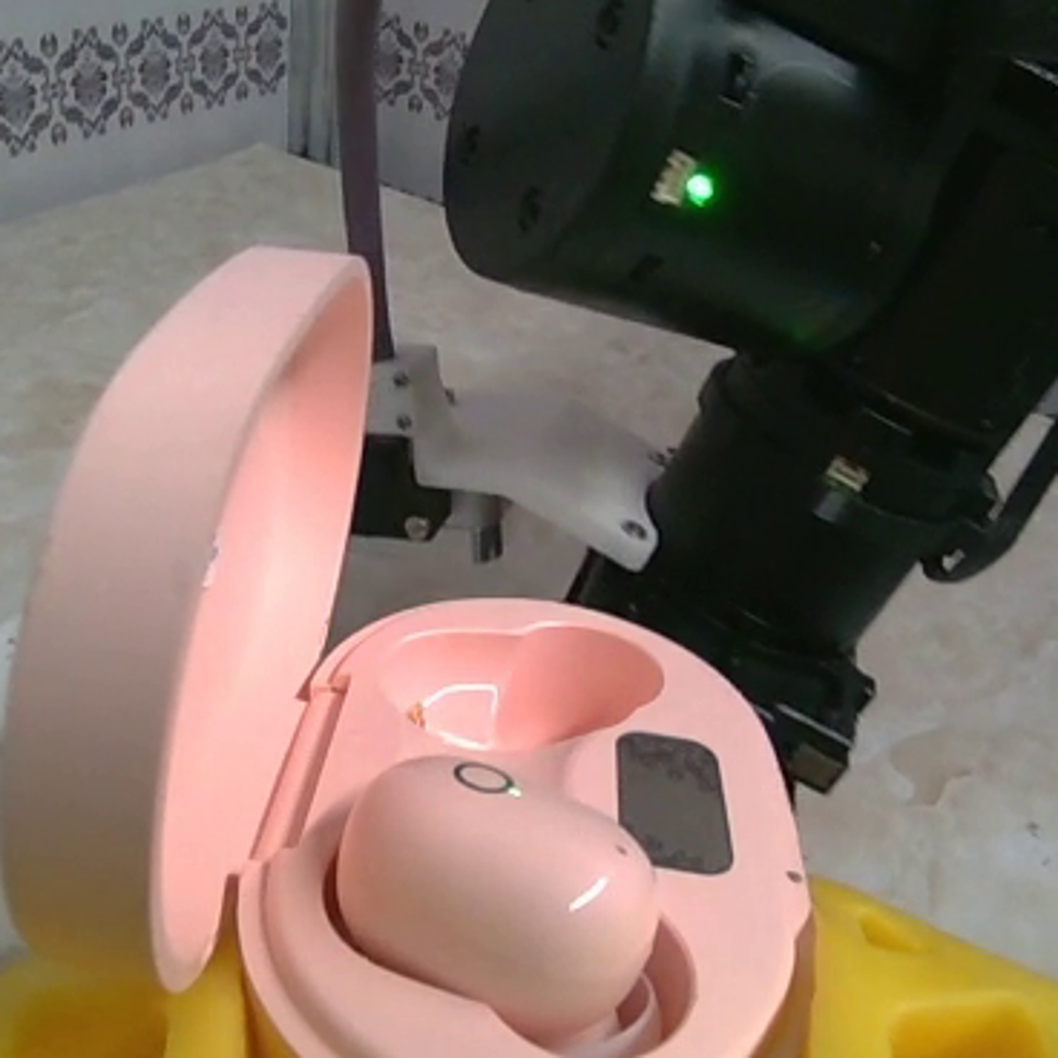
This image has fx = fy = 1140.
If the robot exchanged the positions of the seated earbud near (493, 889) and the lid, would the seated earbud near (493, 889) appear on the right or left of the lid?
left

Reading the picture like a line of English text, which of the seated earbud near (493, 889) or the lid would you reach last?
the seated earbud

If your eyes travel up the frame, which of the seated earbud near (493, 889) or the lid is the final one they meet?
the lid

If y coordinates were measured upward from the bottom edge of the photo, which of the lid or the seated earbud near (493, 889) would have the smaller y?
the seated earbud

